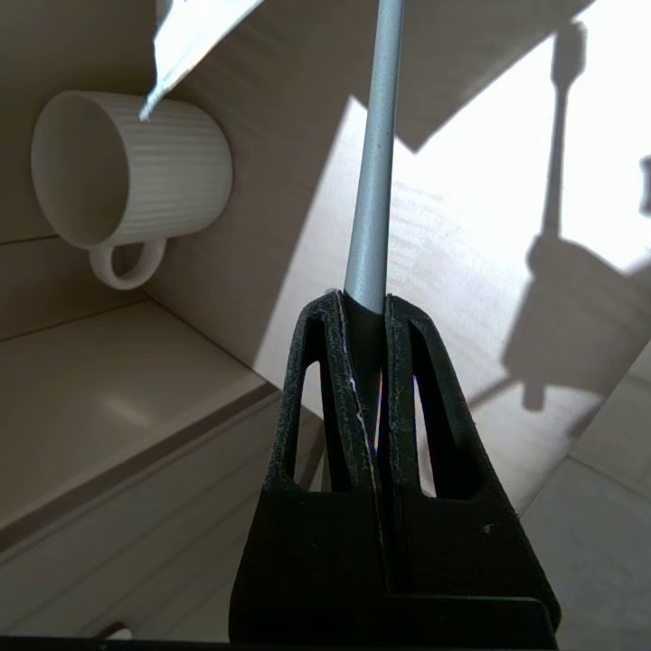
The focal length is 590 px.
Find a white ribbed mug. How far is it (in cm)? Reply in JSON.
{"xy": [132, 177], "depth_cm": 32.1}
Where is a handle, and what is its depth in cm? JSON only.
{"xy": [136, 277], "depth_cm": 40.7}
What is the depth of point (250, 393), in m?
0.416
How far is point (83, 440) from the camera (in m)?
0.323
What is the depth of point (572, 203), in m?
0.298
